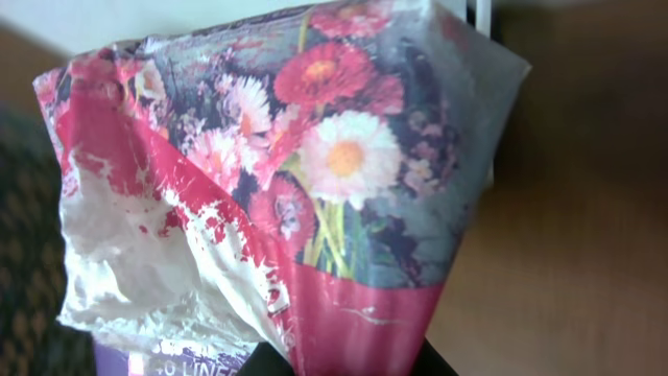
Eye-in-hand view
The distance between the lens and the surface at column 564, row 174 is 21 cm.
By my estimate, the surface at column 46, row 151 is 36 cm from the camera.
The distance between the lens and the surface at column 25, row 243 is 35 cm.
From the lens, the surface at column 524, row 137 is about 23 cm away.
The distance from the camera to the surface at column 34, row 218 comes out to 35 cm.
The segment joining the surface at column 25, row 243 and the surface at column 46, row 151 has a length of 10 cm.
A string stretched from the surface at column 513, row 142 to the surface at column 564, row 174 would measure 4 cm.
